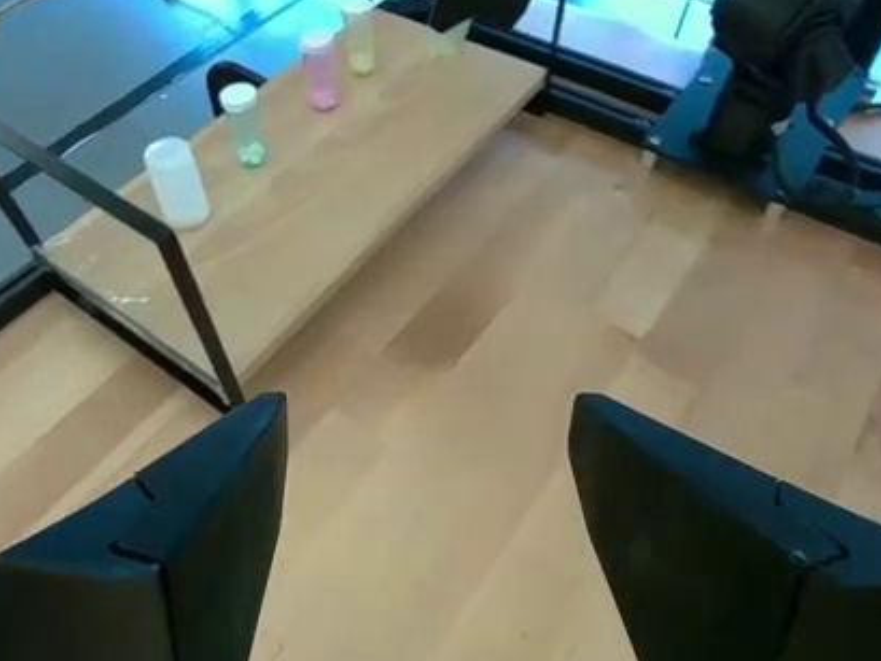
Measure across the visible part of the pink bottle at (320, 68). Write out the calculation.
Physical size: about 6.1 cm
Endpoints: (320, 33), (320, 110)
Size in the image = 110 - 33 = 77 px
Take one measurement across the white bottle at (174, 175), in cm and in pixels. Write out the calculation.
Physical size: about 6.8 cm
Endpoints: (162, 138), (192, 228)
Size in the image = sqrt((192 - 162)^2 + (228 - 138)^2) = 95 px
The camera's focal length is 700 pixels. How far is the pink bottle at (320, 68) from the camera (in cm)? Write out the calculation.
Depth = focal length * physical size / size in the image = 700 * 6.1 / 77 = 55.5 cm
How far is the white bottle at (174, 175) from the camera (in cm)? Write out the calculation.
Depth = focal length * physical size / size in the image = 700 * 6.8 / 95 = 50.1 cm
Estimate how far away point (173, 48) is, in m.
2.29
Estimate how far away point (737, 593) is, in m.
0.07
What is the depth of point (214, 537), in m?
0.08
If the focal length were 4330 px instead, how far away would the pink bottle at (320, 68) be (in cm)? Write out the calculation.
Depth = focal length * physical size / size in the image = 4330 * 6.1 / 77 = 343.0 cm
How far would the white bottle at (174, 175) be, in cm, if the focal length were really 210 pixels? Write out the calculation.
Depth = focal length * physical size / size in the image = 210 * 6.8 / 95 = 15.0 cm
